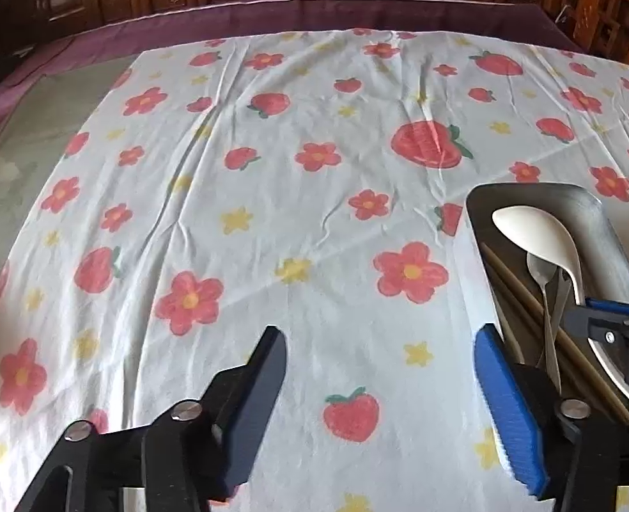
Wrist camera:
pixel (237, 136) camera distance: 0.41 metres
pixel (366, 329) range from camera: 0.27 metres
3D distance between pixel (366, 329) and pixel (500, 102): 0.34 metres
